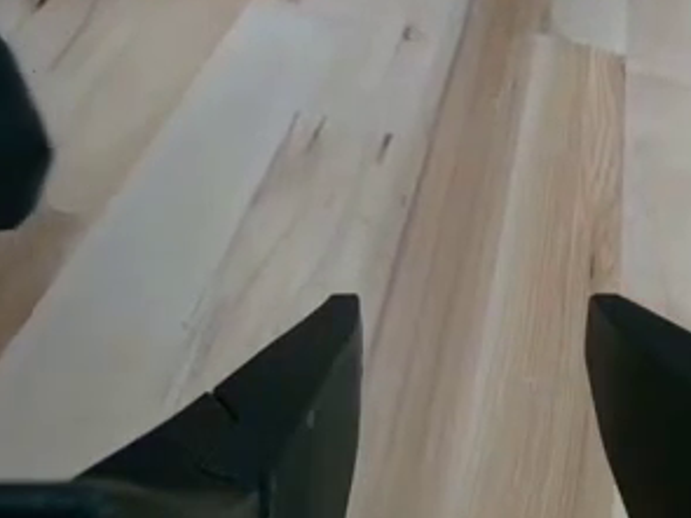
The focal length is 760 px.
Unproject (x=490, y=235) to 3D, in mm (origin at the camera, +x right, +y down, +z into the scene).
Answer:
(52, -9, 267)

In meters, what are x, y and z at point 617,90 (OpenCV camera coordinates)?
(0.123, -0.076, 0.328)

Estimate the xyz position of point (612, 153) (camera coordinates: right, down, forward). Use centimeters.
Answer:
(11.0, -4.3, 30.1)

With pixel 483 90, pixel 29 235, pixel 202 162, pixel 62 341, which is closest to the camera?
pixel 62 341

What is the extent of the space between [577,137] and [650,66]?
0.240 feet

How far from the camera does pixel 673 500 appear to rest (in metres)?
0.080

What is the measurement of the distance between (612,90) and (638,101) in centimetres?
1.3

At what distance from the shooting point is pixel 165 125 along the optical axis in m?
0.287

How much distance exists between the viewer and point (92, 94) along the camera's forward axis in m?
0.294

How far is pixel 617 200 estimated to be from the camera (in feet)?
0.933

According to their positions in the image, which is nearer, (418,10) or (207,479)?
(207,479)

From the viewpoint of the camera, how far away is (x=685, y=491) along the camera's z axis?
0.253 feet

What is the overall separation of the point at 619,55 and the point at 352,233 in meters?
0.176

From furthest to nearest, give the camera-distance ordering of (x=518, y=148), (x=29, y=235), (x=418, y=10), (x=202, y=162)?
(x=418, y=10), (x=518, y=148), (x=202, y=162), (x=29, y=235)

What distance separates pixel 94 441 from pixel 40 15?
19.7cm

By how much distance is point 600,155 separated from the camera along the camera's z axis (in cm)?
29.9

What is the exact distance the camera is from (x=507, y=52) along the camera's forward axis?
0.338m

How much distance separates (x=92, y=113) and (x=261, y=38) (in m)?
0.080

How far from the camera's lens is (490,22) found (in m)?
0.352

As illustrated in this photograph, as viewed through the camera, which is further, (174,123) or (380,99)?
(380,99)

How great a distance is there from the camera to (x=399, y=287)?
0.819 feet

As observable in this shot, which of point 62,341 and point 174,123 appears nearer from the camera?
point 62,341

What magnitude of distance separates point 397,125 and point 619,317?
0.213 meters
